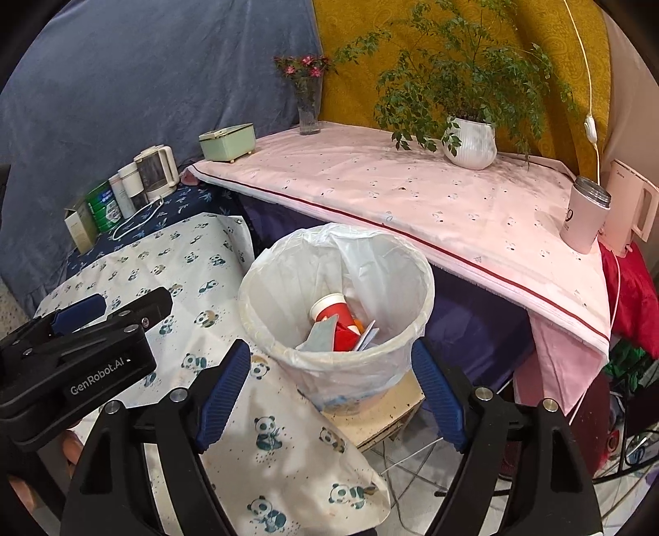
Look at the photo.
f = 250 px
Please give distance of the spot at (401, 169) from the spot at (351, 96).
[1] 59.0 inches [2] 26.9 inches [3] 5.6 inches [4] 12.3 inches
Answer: 2
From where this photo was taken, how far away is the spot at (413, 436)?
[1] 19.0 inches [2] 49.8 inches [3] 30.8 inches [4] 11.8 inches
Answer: 3
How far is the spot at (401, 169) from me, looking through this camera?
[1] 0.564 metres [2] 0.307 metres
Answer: 1
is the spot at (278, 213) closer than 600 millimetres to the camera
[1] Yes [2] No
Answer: 2
